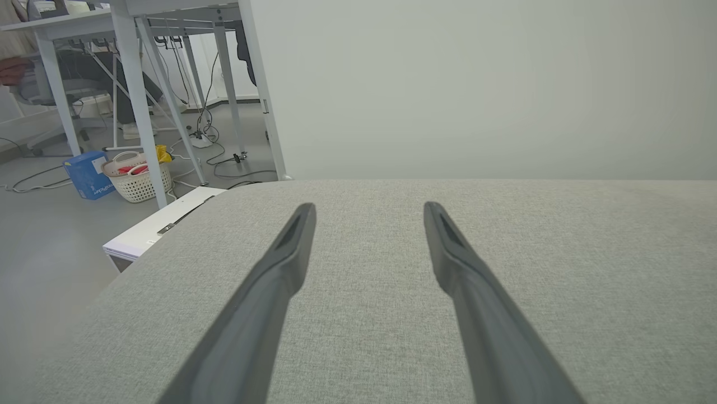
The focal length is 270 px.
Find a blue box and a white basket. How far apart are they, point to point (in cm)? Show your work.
Blue box: pixel (83, 166), depth ≈ 127.2 cm
White basket: pixel (133, 186), depth ≈ 122.4 cm
Difference in the image plane ≈ 32.1 cm
Depth difference = 127.2 − 122.4 = 4.8 cm
Distance = √(difference in the image plane² + depth difference²) = √(32.1² + 4.8²) = 32.5 cm
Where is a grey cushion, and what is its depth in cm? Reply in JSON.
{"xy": [596, 248], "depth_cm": 28.1}
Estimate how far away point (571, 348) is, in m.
0.200
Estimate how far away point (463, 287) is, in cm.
7.3
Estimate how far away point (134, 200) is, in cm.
126.5
